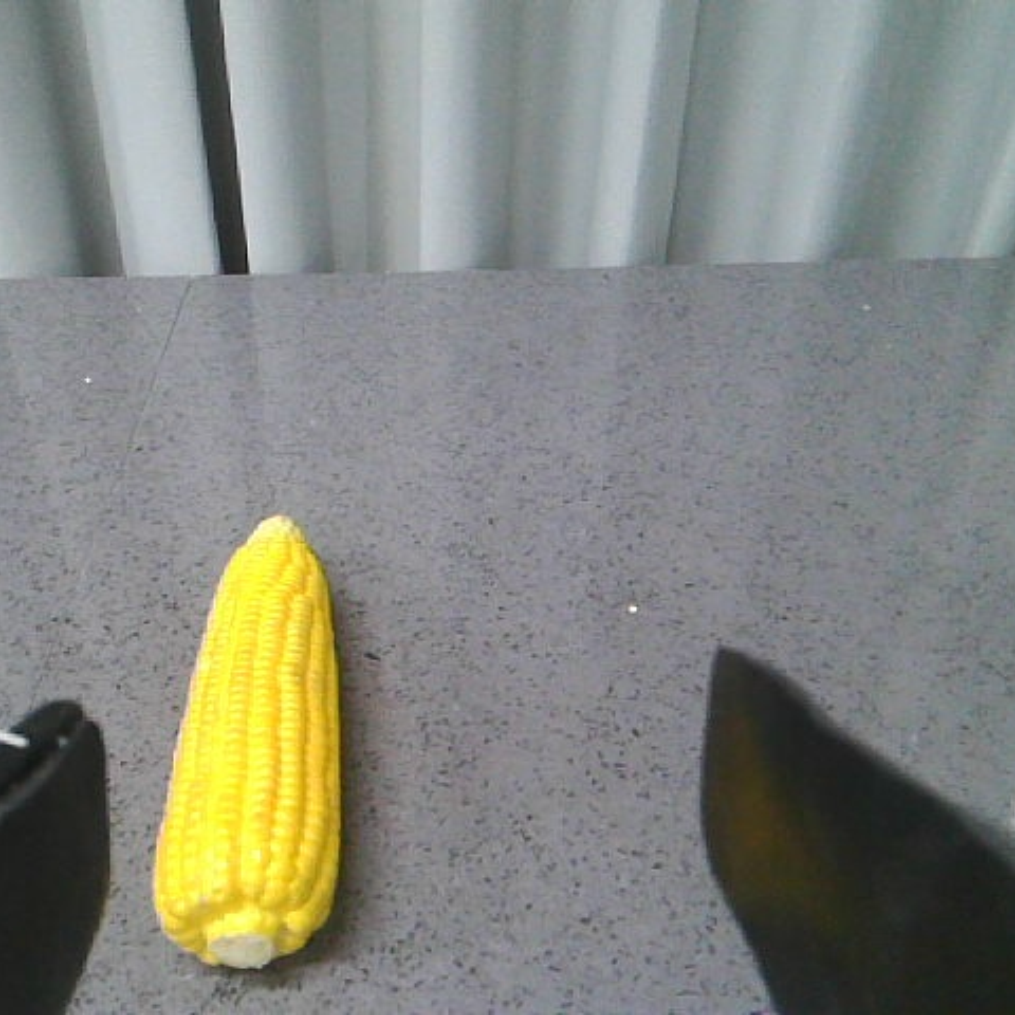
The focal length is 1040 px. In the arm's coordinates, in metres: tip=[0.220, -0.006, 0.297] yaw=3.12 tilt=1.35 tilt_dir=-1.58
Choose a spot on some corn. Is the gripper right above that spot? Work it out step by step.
Corn: at (263, 743)
Spot straight below the gripper: below the picture
Offset right in the picture: about -0.050 m
Offset up in the picture: about 0.130 m
Picture right, in the arm's axes = (cos(yaw), sin(yaw)) = (cos(3.12), sin(3.12)) = (-1.000, 0.022)
Picture up, in the arm's axes = (-sin(yaw), cos(yaw)) = (-0.022, -1.000)
Move = offset right * picture right + offset up * picture up = -0.050 * (-1.000, 0.022) + 0.130 * (-0.022, -1.000) = (0.047, -0.131) m
Goal = tip + move = (0.220, -0.006) + (0.047, -0.131) = (0.267, -0.137) m
Length of the move = sqrt(0.047^2 + (-0.131)^2) = 0.139 m
Lined up (within 0.02 m)? 0.139 >= 0.02, so no
